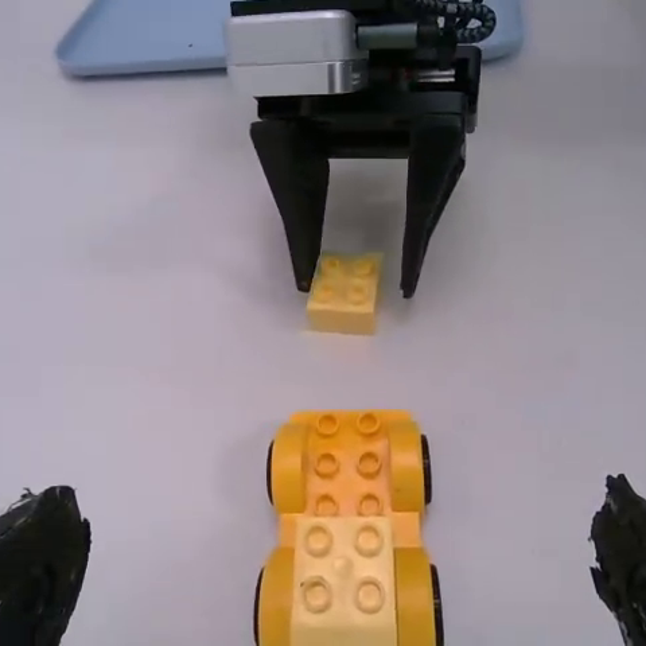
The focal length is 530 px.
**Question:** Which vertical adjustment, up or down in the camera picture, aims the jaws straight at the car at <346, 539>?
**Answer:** Down.

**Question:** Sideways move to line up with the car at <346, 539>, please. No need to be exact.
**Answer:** 4 mm right.

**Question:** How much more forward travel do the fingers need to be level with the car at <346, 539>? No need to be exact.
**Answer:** 53 mm.

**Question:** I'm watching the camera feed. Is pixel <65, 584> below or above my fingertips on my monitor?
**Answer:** Below.

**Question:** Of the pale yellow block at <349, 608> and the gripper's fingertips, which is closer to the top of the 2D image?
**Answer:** The gripper's fingertips.

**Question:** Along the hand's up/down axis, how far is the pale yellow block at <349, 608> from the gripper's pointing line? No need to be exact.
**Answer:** 73 mm down.

